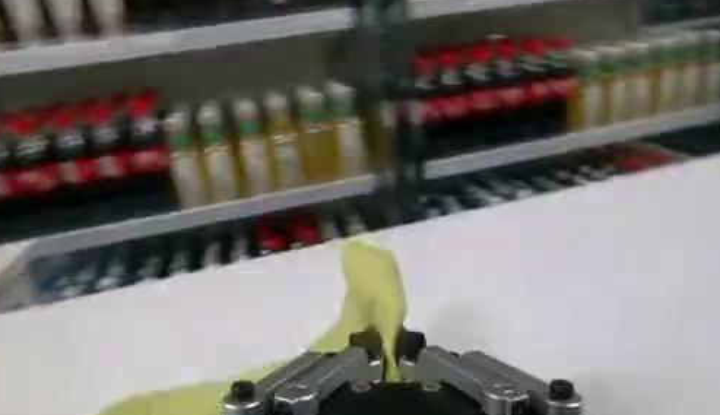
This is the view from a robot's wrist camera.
distance from camera to pixel (8, 259)? In inches, please. No need to be exact. Answer in JSON. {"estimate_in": 27}
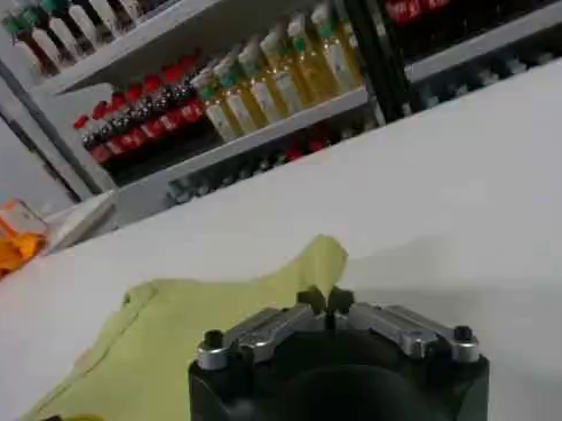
distance from camera to the green fabric at (176, 331)? In inches, please. No need to be exact. Answer in JSON. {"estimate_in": 13}
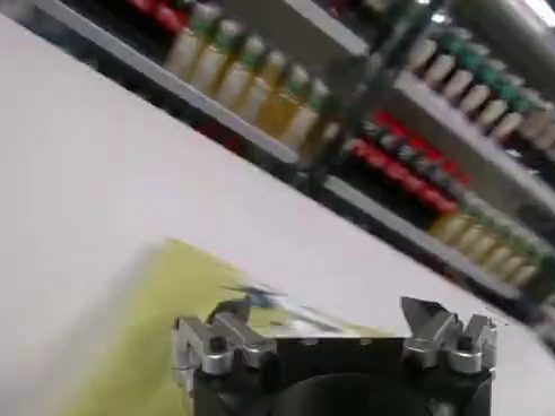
distance from camera to the T-shirt at (136, 338)? In inches, please. No need to be exact. Answer in JSON. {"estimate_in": 9}
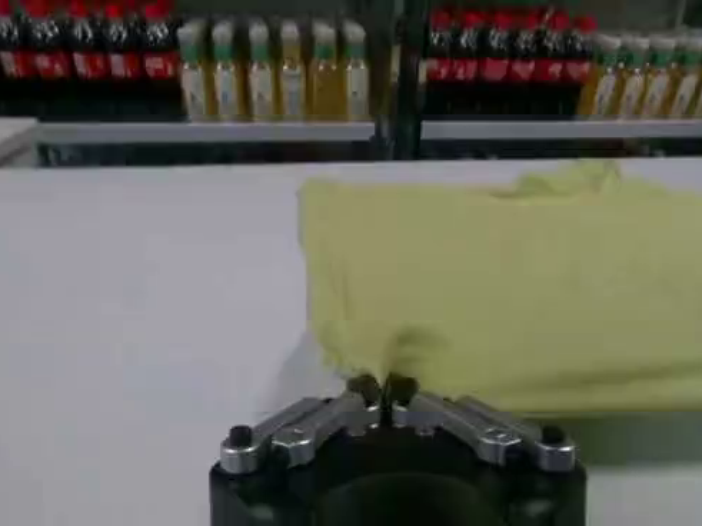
distance from camera to pixel (581, 23)? In inches, please. No need to be exact. Answer in JSON. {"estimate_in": 44}
